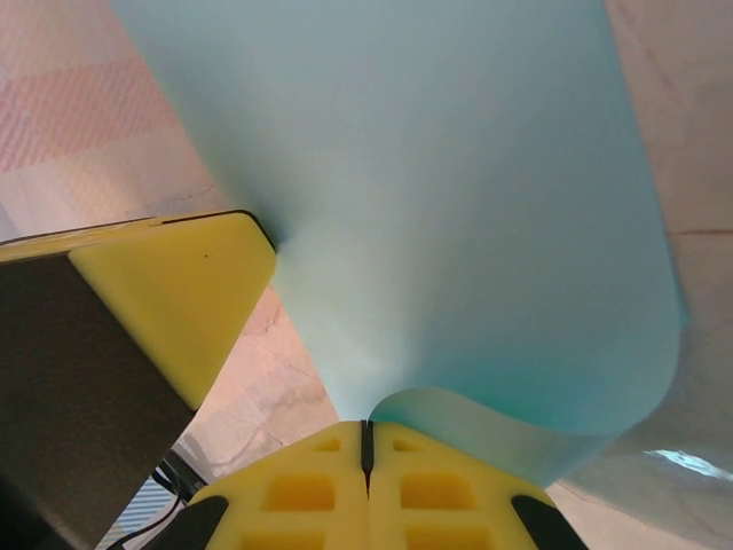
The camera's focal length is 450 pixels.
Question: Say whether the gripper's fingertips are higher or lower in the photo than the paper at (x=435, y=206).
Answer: lower

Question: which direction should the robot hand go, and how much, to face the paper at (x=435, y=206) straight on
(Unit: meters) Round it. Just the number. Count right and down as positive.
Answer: [0.01, -0.05]

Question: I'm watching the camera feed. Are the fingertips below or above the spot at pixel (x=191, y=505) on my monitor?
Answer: above

